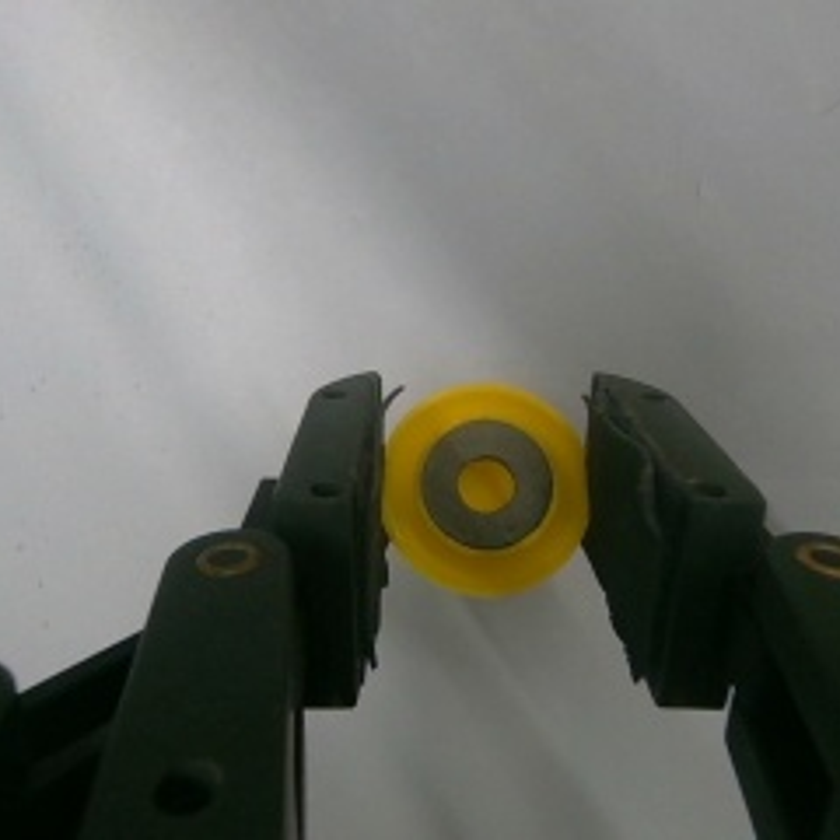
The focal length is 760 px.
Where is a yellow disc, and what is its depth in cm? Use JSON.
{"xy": [484, 572], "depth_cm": 9.0}
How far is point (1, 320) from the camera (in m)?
0.15
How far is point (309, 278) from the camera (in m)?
0.15
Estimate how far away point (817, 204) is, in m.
0.14
